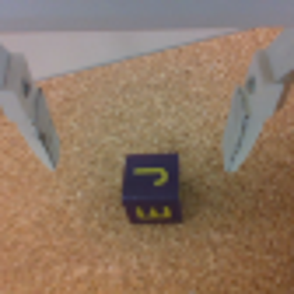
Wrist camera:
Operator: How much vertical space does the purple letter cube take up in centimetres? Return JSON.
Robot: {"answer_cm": 3.6}
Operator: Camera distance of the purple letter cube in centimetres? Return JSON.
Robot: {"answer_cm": 22.5}
